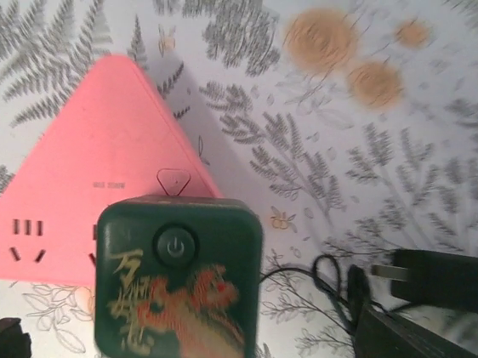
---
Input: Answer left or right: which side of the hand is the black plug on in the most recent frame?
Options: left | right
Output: right
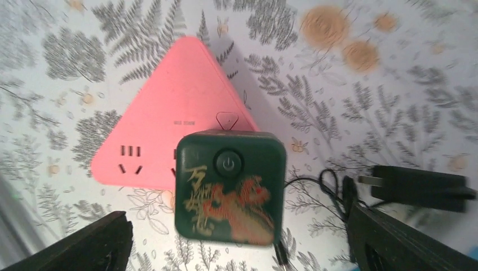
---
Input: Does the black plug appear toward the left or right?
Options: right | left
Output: right
